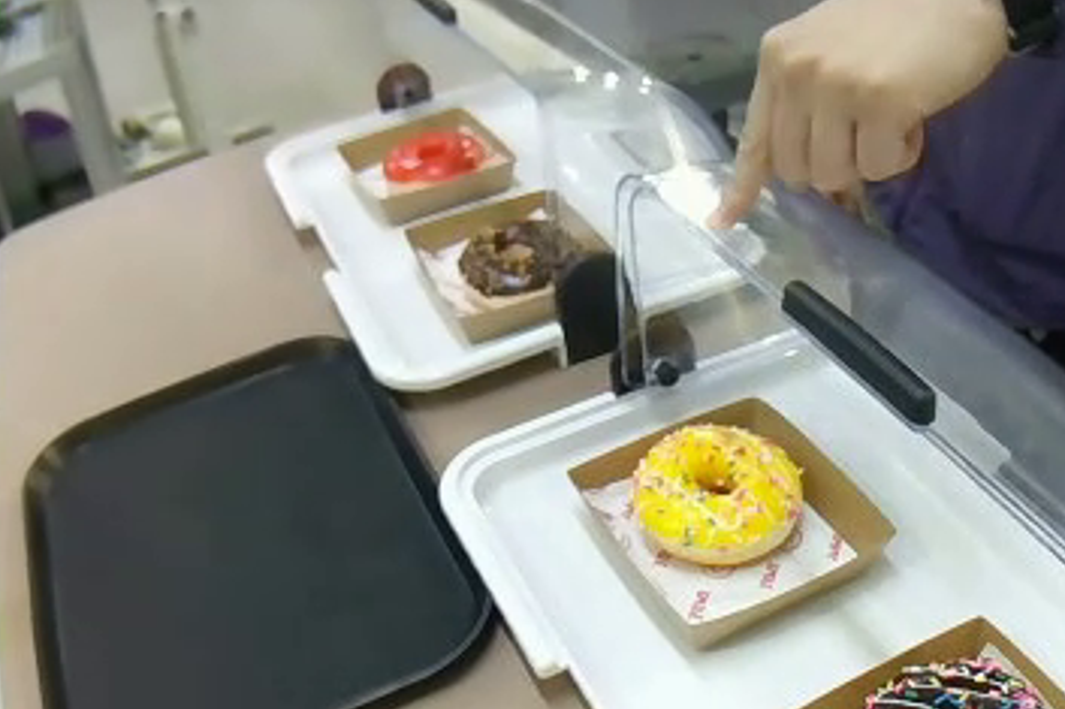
What's the grasp width for the yellow donut?
Options: 0.090 m | 0.061 m | 0.042 m | 0.132 m
0.090 m

